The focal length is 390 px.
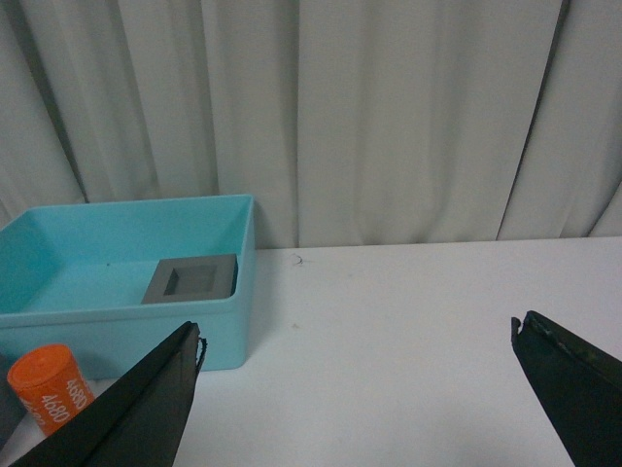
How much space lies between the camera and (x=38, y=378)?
1.012 ft

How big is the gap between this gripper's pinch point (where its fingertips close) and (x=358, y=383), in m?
0.325

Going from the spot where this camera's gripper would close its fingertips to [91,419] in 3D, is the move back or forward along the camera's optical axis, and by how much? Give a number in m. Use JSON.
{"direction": "back", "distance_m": 0.034}

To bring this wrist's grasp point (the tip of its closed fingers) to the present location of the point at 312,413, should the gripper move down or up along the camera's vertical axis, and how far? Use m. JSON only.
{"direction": "down", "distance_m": 0.145}

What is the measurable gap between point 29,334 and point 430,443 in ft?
1.244

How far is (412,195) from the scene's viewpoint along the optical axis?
0.577 meters

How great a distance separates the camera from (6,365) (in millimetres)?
370

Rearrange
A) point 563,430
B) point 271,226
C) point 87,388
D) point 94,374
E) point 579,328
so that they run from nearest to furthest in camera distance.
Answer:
point 563,430 < point 87,388 < point 94,374 < point 579,328 < point 271,226

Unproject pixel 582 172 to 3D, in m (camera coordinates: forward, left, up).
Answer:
(0.542, -0.383, 0.093)

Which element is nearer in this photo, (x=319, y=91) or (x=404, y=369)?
(x=404, y=369)

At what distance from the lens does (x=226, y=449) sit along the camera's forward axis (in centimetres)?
33.9

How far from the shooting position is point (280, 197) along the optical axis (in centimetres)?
56.9

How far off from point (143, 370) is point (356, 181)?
1.631ft

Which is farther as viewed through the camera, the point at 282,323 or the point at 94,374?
the point at 282,323

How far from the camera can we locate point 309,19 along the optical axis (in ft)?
1.410

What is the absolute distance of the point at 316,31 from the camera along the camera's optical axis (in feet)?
1.431

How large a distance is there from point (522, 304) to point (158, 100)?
527mm

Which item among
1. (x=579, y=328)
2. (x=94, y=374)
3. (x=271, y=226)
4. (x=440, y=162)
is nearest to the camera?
(x=94, y=374)

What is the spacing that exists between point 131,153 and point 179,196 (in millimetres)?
84

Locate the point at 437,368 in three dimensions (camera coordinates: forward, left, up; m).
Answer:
(0.412, -0.135, -0.139)

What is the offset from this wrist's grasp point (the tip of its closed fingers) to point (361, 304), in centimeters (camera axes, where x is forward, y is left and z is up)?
(40.1, -5.6, -6.3)

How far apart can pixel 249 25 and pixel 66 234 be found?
1.278 feet

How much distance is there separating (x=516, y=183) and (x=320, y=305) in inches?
13.30

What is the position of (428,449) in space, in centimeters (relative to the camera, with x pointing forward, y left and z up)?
(33.6, -10.2, -18.6)

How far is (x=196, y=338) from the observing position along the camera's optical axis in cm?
10.1

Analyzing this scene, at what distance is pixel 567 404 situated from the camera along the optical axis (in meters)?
0.083

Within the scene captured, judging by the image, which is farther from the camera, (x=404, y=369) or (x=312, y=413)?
(x=404, y=369)
